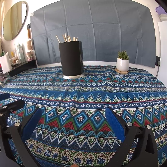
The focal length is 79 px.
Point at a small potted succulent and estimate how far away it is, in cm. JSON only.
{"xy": [123, 63], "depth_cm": 33.4}
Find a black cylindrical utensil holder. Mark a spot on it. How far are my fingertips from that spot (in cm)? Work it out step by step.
Where the fingertips would meet: at (72, 107), depth ≈ 12.9 cm
Black cylindrical utensil holder: at (71, 58), depth ≈ 32.2 cm
Forward = object depth − fingertip depth = 32.2 − 12.9 = 19.3 cm
Right of the fingertips ≈ -0.3 cm
Down from the fingertips ≈ -15.1 cm
Straight-line distance = √(forward² + right² + down²) = √(19.3² + (-0.3)² + (-15.1)²) = 24.5 cm
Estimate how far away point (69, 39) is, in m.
0.37
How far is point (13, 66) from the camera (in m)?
0.64
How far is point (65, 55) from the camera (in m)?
0.32
